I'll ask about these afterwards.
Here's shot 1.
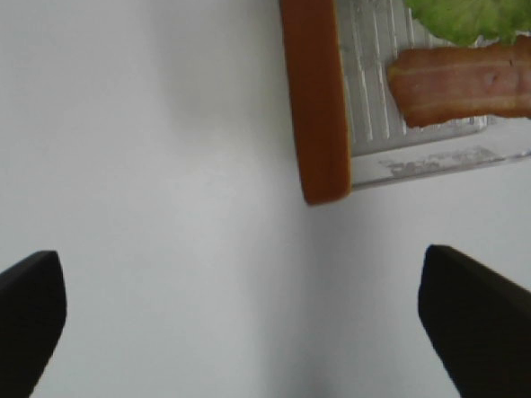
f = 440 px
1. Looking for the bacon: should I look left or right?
right
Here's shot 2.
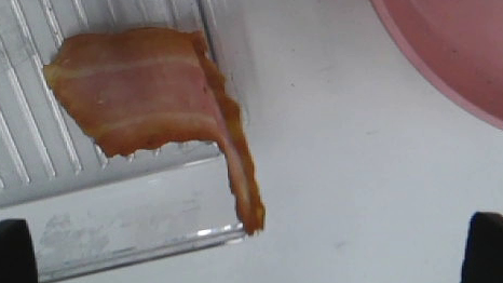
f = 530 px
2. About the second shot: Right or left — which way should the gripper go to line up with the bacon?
left
